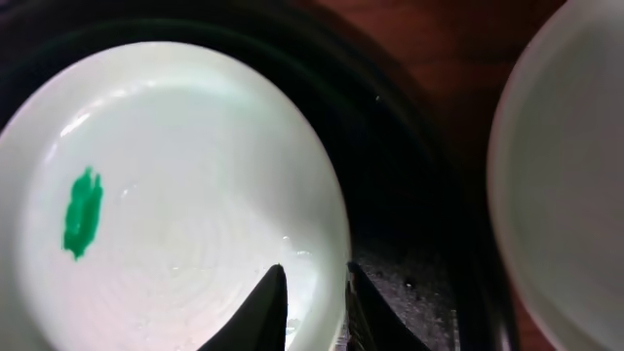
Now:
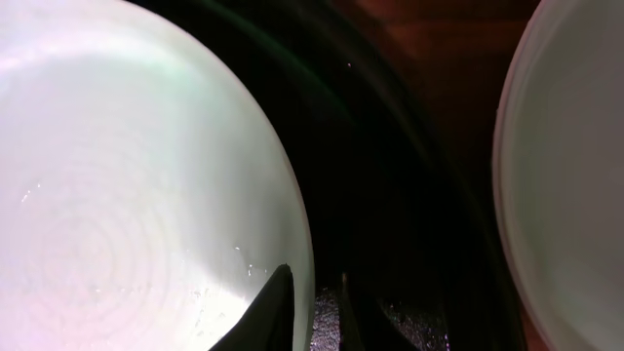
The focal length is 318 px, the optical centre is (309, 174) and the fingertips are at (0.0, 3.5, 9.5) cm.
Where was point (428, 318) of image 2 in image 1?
[439, 298]
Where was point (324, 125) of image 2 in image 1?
[356, 142]
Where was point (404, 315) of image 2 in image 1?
[419, 295]
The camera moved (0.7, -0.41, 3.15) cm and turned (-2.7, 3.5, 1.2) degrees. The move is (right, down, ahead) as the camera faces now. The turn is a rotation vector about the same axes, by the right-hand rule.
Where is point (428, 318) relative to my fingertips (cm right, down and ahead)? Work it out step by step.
Same point in image 1: (439, 298)
Lens distortion: small
Corrected for the turn = (439, 298) rotated by (2.7, -3.5, -1.2) degrees = (417, 276)
Shift in y = 276 - 318 = -42 px
Pixels from centre = 276 - 174 = 102 px
Depth = (focal length × move down - pixels from centre × move ahead) / shift = (318 × (-0.41) - 102 × 3.15) / (-42) = (-130.38 - 321.3) / (-42) = -451.68 / (-42) = 10.8 cm
Right of the camera = (x - centre x) × depth / focal length = (428 - 309) × 10.8 / 318 = 4.0 cm
Down from the camera = (y - centre y) × depth / focal length = (318 - 174) × 10.8 / 318 = 4.9 cm
Offset = (right, down, depth) - fingertips = (4.0, 4.9, 10.8) - (0.0, 3.5, 9.5) = (4.0, 1.4, 1.3) cm
Would closing now pinch that exact spot? maybe
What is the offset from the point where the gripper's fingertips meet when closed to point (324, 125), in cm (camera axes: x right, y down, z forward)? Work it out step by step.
Same point in image 1: (356, 142)
Lens distortion: small
Corrected for the turn = (356, 142) rotated by (2.7, -3.5, -1.2) degrees = (336, 126)
Shift in x = 336 - 324 = 12 px
Pixels from centre = 336 - 309 = 27 px
Depth = (focal length × move right - pixels from centre × move ahead) / shift = (318 × 0.7 - 27 × 3.15) / 12 = (222.6 - 85.05) / 12 = 137.55 / 12 = 11.5 cm
Right of the camera = (x - centre x) × depth / focal length = (324 - 309) × 11.5 / 318 = 0.5 cm
Down from the camera = (y - centre y) × depth / focal length = (125 - 174) × 11.5 / 318 = -1.8 cm
Offset = (right, down, depth) - fingertips = (0.5, -1.8, 11.5) - (0.0, 3.5, 9.5) = (0.5, -5.3, 2.0) cm
Would closing now pinch that exact spot? no
